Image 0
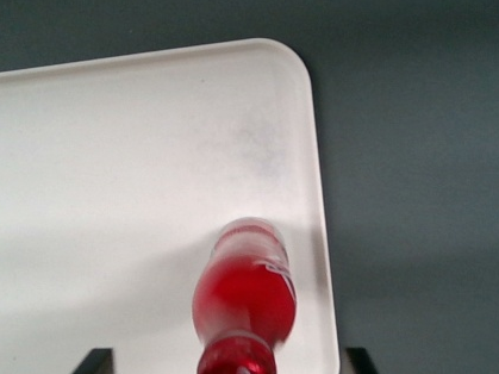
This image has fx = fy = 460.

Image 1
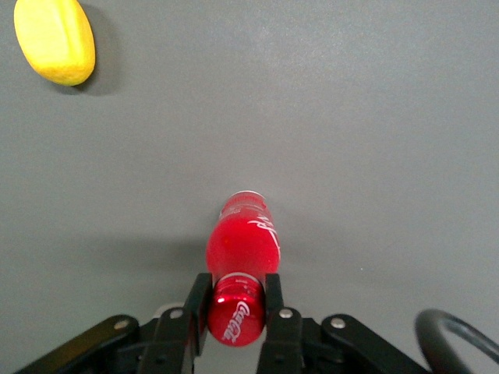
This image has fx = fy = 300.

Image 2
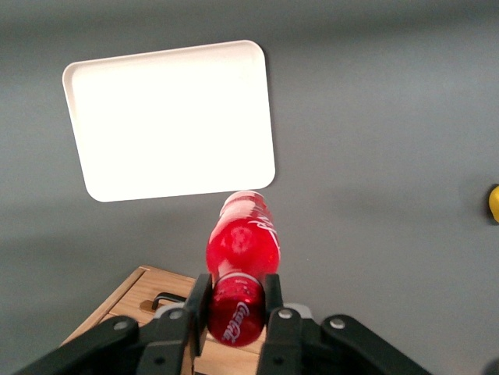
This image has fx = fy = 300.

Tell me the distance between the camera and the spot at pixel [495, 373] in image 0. About 34.2 cm
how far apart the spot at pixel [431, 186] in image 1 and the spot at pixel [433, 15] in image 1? About 16.6 cm
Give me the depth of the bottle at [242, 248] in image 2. About 17.8 cm
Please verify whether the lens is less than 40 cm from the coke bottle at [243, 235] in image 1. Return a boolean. True
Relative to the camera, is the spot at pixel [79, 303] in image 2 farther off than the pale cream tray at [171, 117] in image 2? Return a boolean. True
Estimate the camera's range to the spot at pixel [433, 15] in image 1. About 28.4 cm
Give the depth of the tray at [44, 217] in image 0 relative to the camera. About 32.6 cm
